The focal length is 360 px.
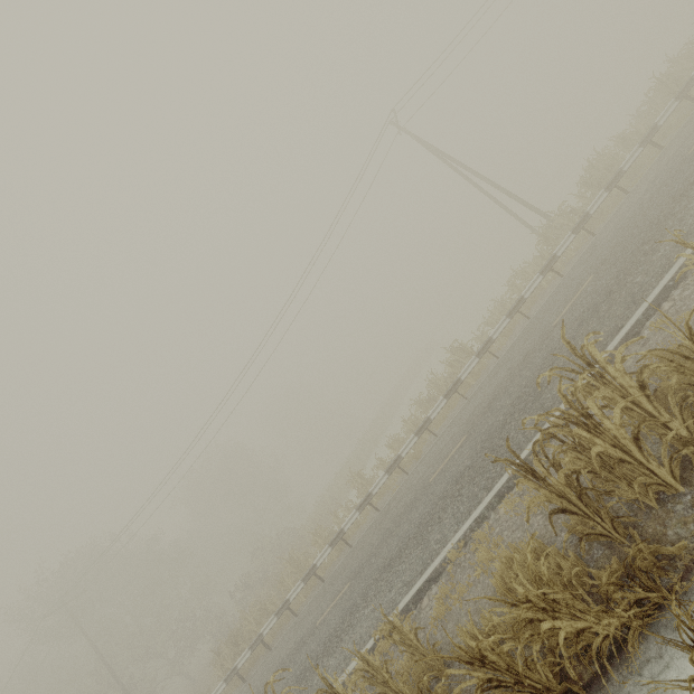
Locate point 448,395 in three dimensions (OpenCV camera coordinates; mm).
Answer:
(4125, 1992, 14637)

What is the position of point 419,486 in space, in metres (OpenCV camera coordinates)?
(2.32, 4.49, 11.56)

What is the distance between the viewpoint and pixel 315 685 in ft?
27.5

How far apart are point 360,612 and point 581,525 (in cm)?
664

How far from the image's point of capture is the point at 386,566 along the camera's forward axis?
30.6ft

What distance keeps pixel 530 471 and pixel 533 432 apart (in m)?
3.89

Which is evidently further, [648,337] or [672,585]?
[648,337]

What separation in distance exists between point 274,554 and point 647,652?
34.2 metres

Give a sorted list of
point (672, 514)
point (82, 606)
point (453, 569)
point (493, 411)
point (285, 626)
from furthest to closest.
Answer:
point (82, 606) → point (285, 626) → point (493, 411) → point (453, 569) → point (672, 514)

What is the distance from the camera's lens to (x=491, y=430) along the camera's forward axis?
918cm

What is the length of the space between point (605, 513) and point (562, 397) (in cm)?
136

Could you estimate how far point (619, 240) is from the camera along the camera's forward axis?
33.8ft

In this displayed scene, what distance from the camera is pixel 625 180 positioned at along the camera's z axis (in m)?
15.7

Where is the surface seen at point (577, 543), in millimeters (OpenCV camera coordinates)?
(2937, 2512, 4610)

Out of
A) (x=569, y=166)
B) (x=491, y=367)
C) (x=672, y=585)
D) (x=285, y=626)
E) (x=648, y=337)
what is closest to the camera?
(x=672, y=585)

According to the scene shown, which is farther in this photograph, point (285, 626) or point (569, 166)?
point (569, 166)

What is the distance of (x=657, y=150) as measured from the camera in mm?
14790

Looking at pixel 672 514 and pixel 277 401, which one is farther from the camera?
pixel 277 401

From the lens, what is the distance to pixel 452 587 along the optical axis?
6385 mm

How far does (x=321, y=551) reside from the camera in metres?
16.8
